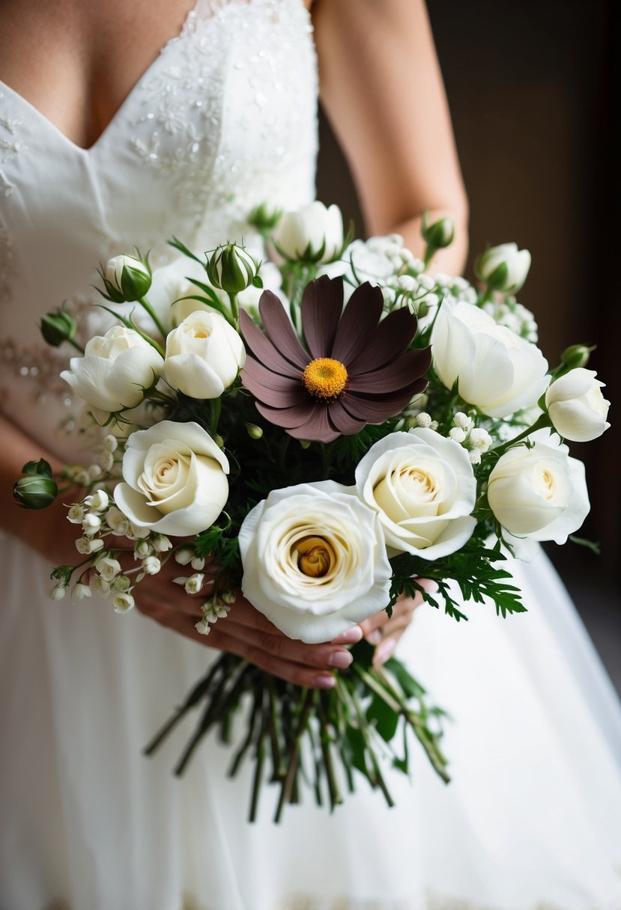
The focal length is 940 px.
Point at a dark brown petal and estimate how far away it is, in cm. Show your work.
Pixel: (380, 403)
Edges: (345, 409), (425, 387)
Span in pixels = √((425 - 345)² + (409 - 387)²) = 83 px
Physical span ≈ 5.2 cm
Distance from the camera = focal length · physical span / span in pixels = 940 · 5.2 / 83 = 58.9 cm
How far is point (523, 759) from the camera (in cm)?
94.1
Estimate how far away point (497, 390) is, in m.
0.590
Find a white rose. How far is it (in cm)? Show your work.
Pixel: (314, 560)
Edges: (282, 489), (345, 628)
Span in pixels = √((345 - 282)² + (628 - 489)²) = 153 px
Physical span ≈ 8.7 cm
Distance from the camera = focal length · physical span / span in pixels = 940 · 8.7 / 153 = 53.5 cm
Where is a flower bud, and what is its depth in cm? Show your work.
Pixel: (503, 266)
Edges: (474, 271), (530, 263)
Span in pixels = √((530 - 474)² + (271 - 263)²) = 57 px
Physical span ≈ 4.6 cm
Distance from the camera = focal length · physical span / span in pixels = 940 · 4.6 / 57 = 75.9 cm
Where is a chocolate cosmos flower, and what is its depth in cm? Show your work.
Pixel: (332, 361)
Edges: (242, 370), (430, 354)
Span in pixels = √((430 - 242)² + (370 - 354)²) = 189 px
Physical span ≈ 12.1 cm
Distance from the camera = focal length · physical span / span in pixels = 940 · 12.1 / 189 = 60.2 cm
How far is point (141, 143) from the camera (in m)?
0.832
